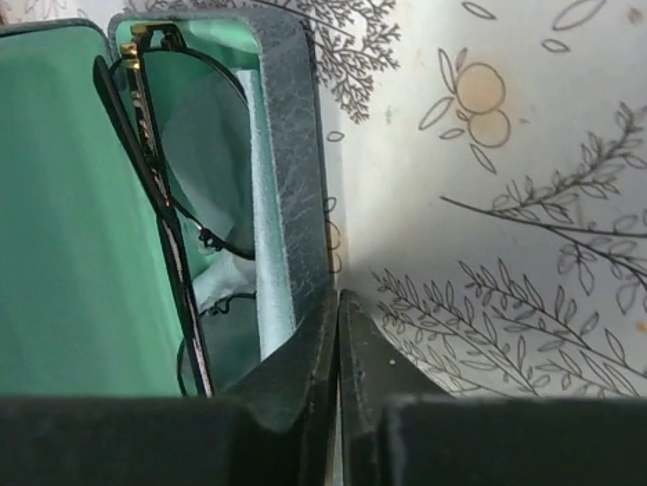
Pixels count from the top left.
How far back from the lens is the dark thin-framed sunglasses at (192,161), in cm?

15.4 cm

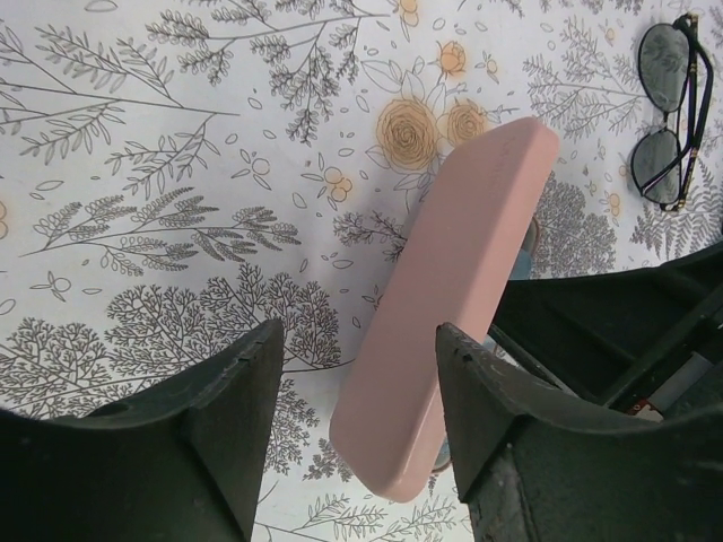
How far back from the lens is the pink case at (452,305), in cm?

16.7 cm

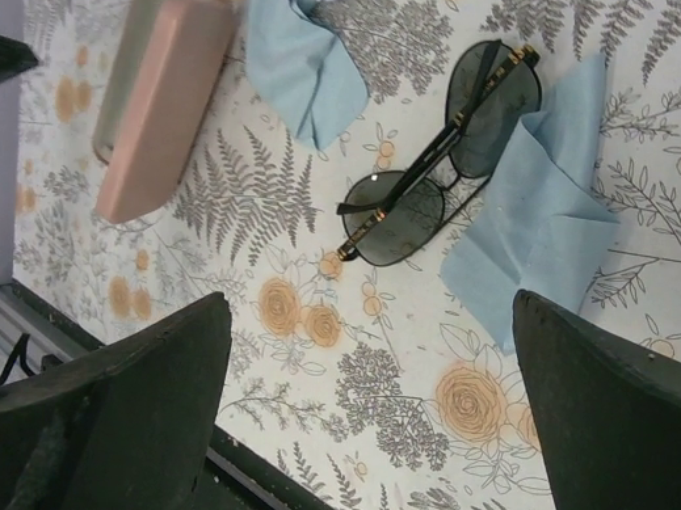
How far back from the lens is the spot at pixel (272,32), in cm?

32.4 cm

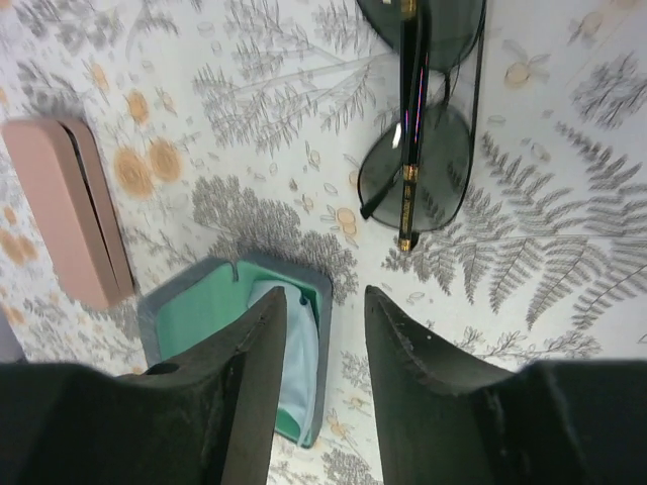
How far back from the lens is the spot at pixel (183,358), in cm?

8.3 cm

